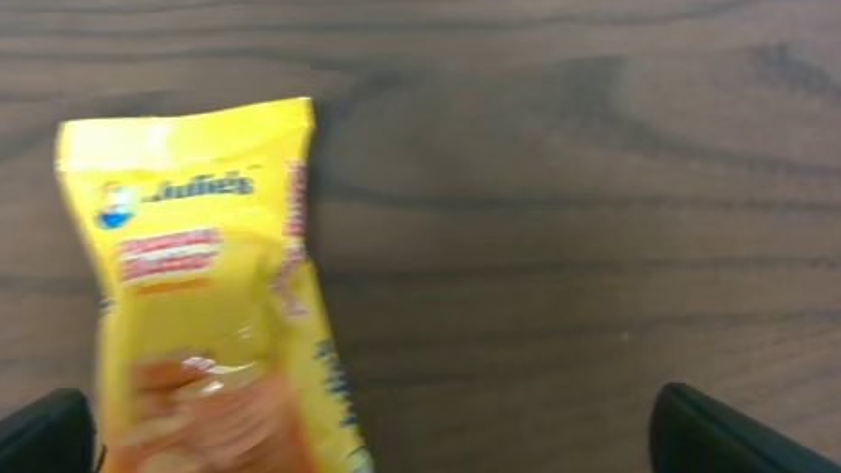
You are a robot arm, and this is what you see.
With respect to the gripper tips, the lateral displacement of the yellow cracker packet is 1.0 in left.
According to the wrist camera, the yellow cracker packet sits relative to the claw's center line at 0.9 in down.
